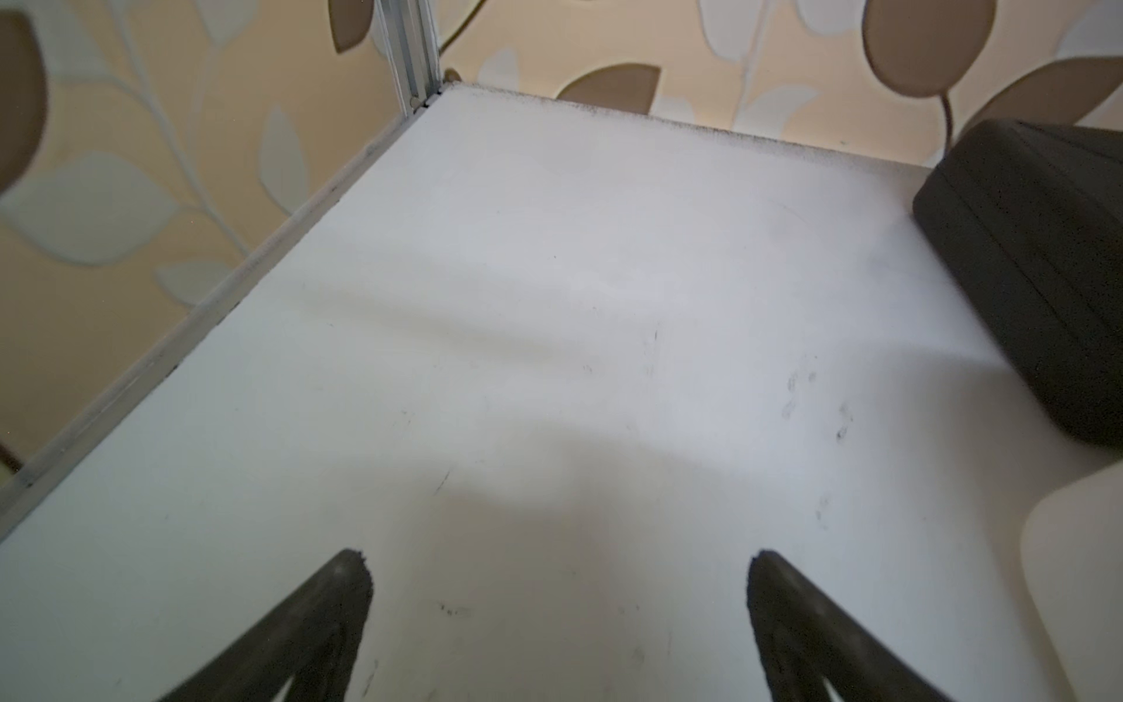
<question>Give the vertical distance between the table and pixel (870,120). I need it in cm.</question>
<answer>About 1.6 cm.</answer>
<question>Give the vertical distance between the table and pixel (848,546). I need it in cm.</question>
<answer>About 0.0 cm.</answer>
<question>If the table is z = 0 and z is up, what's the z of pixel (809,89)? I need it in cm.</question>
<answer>About 3.0 cm.</answer>
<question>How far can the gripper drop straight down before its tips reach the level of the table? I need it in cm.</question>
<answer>About 5.8 cm.</answer>
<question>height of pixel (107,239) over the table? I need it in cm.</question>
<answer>About 2.0 cm.</answer>
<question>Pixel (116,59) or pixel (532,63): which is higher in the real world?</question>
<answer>Pixel (116,59).</answer>
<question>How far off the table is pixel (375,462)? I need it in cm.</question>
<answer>About 0.0 cm.</answer>
